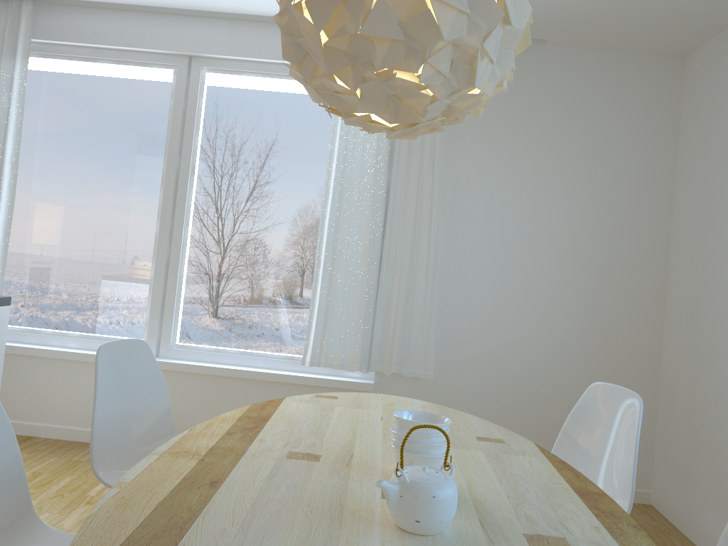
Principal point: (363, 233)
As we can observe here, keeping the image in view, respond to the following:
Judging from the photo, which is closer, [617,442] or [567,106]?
[617,442]

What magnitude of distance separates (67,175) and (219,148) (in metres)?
0.99

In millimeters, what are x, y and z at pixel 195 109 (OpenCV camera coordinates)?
(-1068, -784, 3997)

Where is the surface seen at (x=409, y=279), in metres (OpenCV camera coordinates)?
(0.27, 0.27, 3.76)

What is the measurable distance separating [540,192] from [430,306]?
3.18 ft

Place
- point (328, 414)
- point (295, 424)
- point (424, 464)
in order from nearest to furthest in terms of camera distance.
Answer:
point (424, 464) < point (295, 424) < point (328, 414)

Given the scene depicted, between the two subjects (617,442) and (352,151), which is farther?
(352,151)

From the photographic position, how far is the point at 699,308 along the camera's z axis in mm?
3381

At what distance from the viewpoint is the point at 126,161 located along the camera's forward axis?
13.2 feet

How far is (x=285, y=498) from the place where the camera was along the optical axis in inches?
55.1

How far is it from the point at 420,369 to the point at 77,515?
1.91 m

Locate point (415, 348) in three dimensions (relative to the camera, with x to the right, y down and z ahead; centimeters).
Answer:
(31, 69, 374)

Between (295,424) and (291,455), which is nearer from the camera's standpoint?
(291,455)

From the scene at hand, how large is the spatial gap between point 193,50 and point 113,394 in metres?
2.45

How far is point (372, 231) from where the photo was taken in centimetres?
377

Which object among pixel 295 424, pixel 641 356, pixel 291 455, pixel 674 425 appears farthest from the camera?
pixel 641 356

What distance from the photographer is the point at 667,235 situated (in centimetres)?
380

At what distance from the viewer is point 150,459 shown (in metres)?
1.56

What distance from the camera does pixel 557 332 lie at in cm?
380

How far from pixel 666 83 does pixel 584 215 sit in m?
0.96

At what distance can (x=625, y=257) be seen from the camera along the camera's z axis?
3806 mm

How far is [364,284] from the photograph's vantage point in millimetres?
3722

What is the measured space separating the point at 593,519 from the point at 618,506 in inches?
5.6
